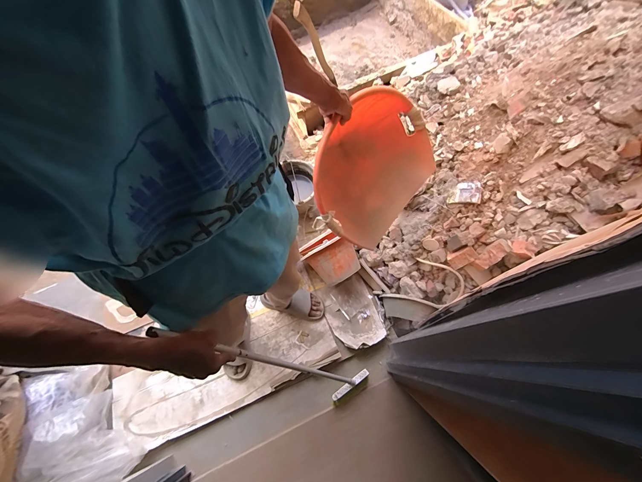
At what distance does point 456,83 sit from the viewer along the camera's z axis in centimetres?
111.7

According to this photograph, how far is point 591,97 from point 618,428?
1.095m

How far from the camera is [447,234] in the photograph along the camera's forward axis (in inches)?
42.37

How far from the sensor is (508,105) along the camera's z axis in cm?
95.7

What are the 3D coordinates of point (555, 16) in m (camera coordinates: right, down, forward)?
(1.096, -1.048, 1.260)

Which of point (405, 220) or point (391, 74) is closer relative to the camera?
point (405, 220)

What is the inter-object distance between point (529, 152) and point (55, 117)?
3.946 feet

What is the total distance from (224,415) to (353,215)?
0.890m

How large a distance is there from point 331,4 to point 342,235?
207.5 cm

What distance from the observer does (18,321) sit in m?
0.304

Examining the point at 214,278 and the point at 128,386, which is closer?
the point at 214,278

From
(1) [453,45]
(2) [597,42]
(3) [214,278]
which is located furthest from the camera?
(1) [453,45]

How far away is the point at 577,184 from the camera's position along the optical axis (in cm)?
86.6

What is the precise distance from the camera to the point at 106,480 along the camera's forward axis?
3.096 ft

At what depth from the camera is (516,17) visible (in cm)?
141.2

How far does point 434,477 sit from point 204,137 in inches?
45.49

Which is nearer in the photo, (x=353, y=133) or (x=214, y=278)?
(x=214, y=278)

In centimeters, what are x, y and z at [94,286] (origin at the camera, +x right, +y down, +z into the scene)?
(-29.9, 5.9, 35.7)

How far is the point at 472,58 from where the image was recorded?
127.0cm

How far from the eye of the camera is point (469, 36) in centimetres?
145.9

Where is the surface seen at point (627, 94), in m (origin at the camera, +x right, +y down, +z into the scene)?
(0.902, -0.430, 0.793)

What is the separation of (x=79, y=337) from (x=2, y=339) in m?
0.064

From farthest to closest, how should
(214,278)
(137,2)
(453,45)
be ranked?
1. (453,45)
2. (214,278)
3. (137,2)
